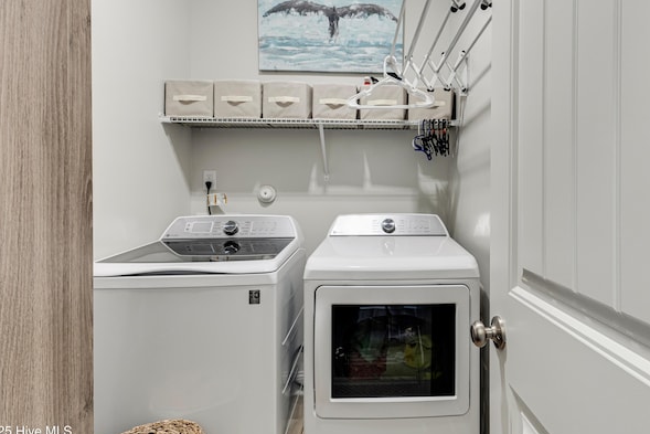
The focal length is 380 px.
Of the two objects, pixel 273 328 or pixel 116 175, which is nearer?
pixel 273 328

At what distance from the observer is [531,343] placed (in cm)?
61

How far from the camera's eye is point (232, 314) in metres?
1.24

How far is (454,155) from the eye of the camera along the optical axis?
2.19 m

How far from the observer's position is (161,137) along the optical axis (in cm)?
199

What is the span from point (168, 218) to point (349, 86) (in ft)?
4.01

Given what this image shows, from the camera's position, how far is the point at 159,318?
1240 mm

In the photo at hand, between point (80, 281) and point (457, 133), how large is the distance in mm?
1951

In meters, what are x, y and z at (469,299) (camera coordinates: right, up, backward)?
(0.54, -0.31, -1.40)

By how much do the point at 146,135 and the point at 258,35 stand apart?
957 millimetres

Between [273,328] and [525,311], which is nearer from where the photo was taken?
[525,311]

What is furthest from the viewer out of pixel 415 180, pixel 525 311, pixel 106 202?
pixel 415 180

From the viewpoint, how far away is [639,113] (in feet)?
1.21

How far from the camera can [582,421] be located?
46 centimetres

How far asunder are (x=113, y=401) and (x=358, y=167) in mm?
1702

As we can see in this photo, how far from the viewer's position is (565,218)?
0.51 m

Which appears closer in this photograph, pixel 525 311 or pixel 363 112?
pixel 525 311

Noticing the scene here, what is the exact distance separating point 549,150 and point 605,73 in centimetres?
15

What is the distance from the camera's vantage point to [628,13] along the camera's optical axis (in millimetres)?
383

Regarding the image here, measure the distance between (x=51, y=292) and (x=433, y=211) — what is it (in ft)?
6.86

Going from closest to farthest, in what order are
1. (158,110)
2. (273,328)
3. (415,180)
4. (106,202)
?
(273,328) < (106,202) < (158,110) < (415,180)

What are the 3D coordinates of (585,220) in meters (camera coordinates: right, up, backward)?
(0.32, 0.00, -0.46)

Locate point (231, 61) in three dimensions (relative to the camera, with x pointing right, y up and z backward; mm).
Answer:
(-581, 964, -2321)
